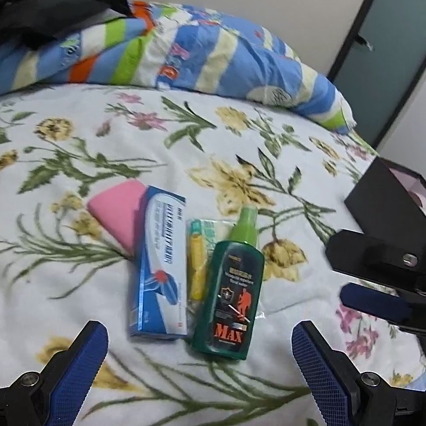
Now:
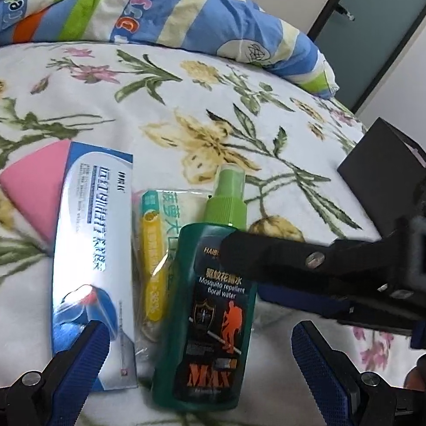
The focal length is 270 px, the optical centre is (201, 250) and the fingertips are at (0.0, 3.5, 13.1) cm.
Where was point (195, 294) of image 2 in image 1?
[222, 281]
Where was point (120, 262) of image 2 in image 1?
[179, 262]
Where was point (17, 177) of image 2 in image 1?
[101, 204]
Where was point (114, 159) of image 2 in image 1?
[174, 199]
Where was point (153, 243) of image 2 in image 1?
[198, 252]
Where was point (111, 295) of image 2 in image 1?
[175, 278]
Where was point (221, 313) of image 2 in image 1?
[237, 295]
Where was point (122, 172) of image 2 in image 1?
[180, 208]
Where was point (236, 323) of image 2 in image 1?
[247, 302]
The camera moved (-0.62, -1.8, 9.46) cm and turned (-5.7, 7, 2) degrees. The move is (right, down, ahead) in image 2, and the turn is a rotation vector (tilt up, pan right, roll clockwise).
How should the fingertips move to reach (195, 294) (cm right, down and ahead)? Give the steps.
Match in image 1: (222, 281)
Lens distortion: small
Corrected for the turn = (222, 281) rotated by (5.7, -7, -2) degrees = (190, 254)
Shift in y = 254 - 294 = -40 px
Pixels from centre = 254 - 250 = 4 px
Depth = (focal length * move down - pixels from centre * move ahead) / shift = (270 * (-1.8) - 4 * 9.46) / (-40) = (-486 - 37.84) / (-40) = -523.84 / (-40) = 13.1 cm
Right of the camera = (x - centre x) * depth / focal length = (195 - 201) * 13.1 / 270 = -0.3 cm
Down from the camera = (y - centre y) * depth / focal length = (294 - 250) * 13.1 / 270 = 2.1 cm
Offset = (right, down, depth) - fingertips = (-0.3, 2.1, 13.1) - (0.0, 3.5, 13.1) = (-0.3, -1.4, 0.0) cm
Between the fingers? maybe
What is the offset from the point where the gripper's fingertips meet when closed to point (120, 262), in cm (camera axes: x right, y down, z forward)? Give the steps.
Match in image 1: (179, 262)
Lens distortion: small
Corrected for the turn = (179, 262) rotated by (5.7, -7, -2) degrees = (145, 236)
Shift in y = 236 - 262 = -26 px
Pixels from centre = 236 - 250 = -14 px
Depth = (focal length * move down - pixels from centre * move ahead) / shift = (270 * (-1.8) - (-14) * 9.46) / (-26) = (-486 - (-132.44)) / (-26) = -353.56 / (-26) = 13.6 cm
Right of the camera = (x - centre x) * depth / focal length = (120 - 201) * 13.6 / 270 = -4.1 cm
Down from the camera = (y - centre y) * depth / focal length = (262 - 250) * 13.6 / 270 = 0.6 cm
Offset = (right, down, depth) - fingertips = (-4.1, 0.6, 13.6) - (0.0, 3.5, 13.1) = (-4.1, -2.9, 0.5) cm
Between the fingers? no
